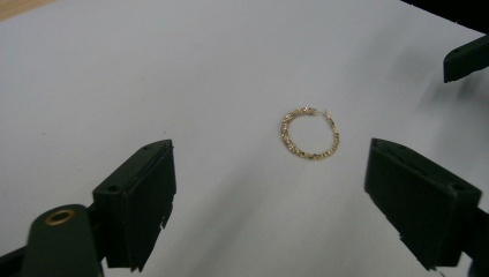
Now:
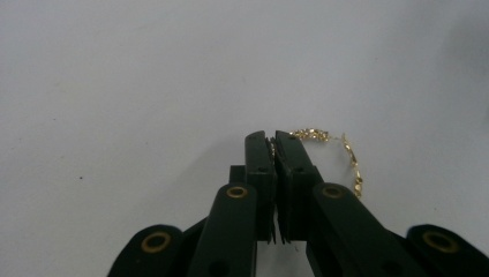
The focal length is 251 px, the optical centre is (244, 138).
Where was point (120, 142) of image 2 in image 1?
[186, 113]
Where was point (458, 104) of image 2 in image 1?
[399, 100]
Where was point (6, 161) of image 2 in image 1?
[115, 121]
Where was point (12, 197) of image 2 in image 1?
[122, 141]
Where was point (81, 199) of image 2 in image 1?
hidden
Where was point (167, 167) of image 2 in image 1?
[216, 128]
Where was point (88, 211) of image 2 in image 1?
hidden
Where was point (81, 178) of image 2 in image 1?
[162, 132]
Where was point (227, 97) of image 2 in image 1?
[252, 90]
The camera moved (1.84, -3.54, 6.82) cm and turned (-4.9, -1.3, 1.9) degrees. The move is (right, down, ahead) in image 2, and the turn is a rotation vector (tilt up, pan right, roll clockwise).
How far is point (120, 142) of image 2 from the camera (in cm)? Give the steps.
Same point in image 1: (186, 113)
Lens distortion: small
Corrected for the turn = (186, 113) rotated by (4.9, 1.3, -1.9) degrees = (190, 93)
Parallax in x = 190 - 120 = 70 px
Pixels from centre = 190 - 244 = -54 px
Depth = (focal length * move right - pixels from centre * move ahead) / parallax = (251 * 1.84 - (-54) * 6.82) / 70 = (461.84 - (-368.28)) / 70 = 830.12 / 70 = 11.9 cm
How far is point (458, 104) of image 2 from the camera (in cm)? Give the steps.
Same point in image 1: (399, 100)
Lens distortion: small
Corrected for the turn = (399, 100) rotated by (4.9, 1.3, -1.9) degrees = (408, 72)
Parallax in x = 408 - 458 = -50 px
Pixels from centre = 408 - 244 = 164 px
Depth = (focal length * move right - pixels from centre * move ahead) / parallax = (251 * 1.84 - 164 * 6.82) / (-50) = (461.84 - 1118.48) / (-50) = -656.64 / (-50) = 13.1 cm
